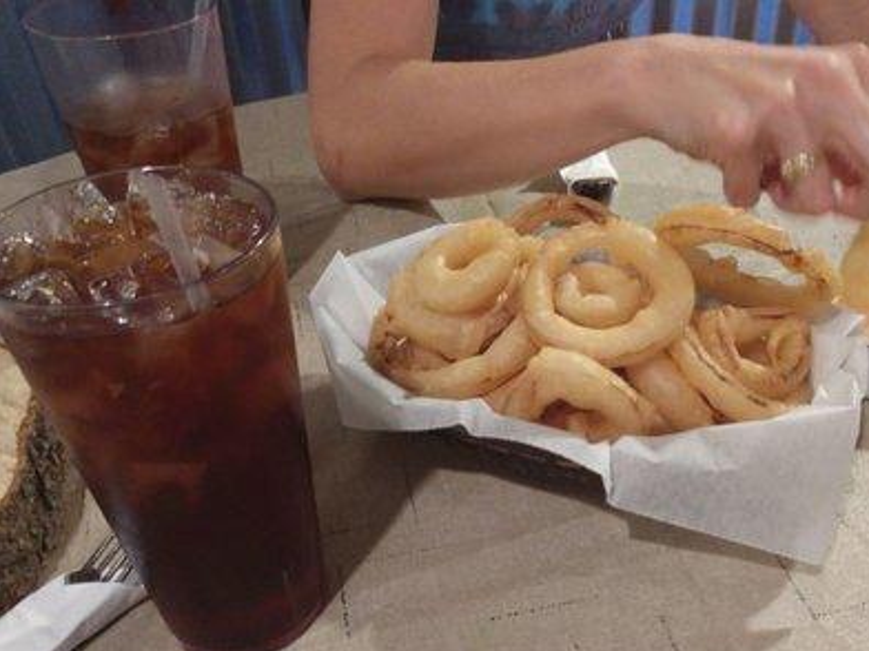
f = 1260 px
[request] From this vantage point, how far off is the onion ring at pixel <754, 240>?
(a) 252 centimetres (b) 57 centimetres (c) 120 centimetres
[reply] (b) 57 centimetres
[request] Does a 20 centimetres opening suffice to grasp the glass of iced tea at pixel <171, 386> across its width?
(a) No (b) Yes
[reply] (b) Yes
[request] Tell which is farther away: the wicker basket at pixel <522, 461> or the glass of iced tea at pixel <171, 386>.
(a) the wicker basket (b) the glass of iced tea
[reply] (a) the wicker basket
